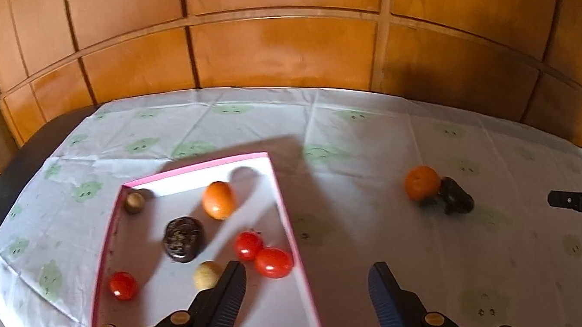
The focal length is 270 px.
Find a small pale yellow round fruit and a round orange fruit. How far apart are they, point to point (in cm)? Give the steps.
Small pale yellow round fruit: at (206, 275), depth ≈ 19.5 cm
Round orange fruit: at (219, 199), depth ≈ 24.6 cm
Difference in the image plane ≈ 6.0 cm
Depth difference = 24.6 - 19.5 = 5.1 cm
Total distance = sqrt(difference in the image plane^2 + depth difference^2) = sqrt(6.0^2 + 5.1^2) = 7.9 cm
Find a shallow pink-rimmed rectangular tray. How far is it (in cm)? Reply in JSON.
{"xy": [298, 253], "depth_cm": 20.3}
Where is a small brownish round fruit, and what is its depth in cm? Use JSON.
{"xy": [134, 202], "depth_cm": 25.7}
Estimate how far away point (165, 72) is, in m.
0.50
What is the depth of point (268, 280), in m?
0.22
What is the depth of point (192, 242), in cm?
21.8
